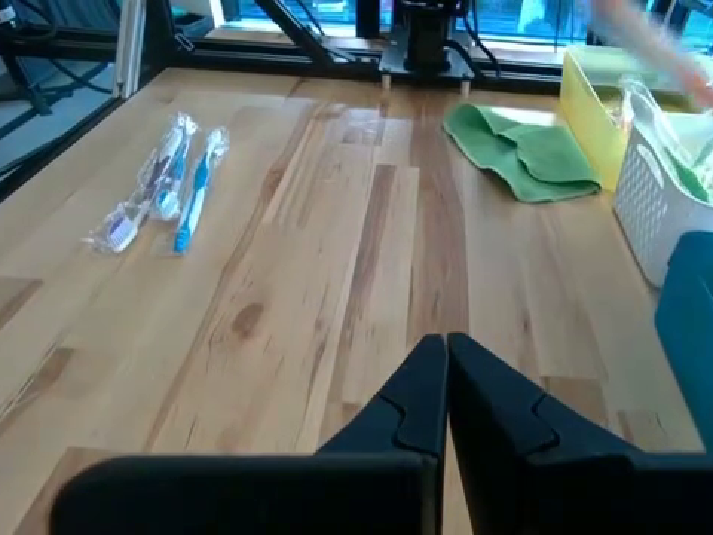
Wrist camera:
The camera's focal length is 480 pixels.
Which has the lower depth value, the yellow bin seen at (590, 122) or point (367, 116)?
yellow bin seen at (590, 122)

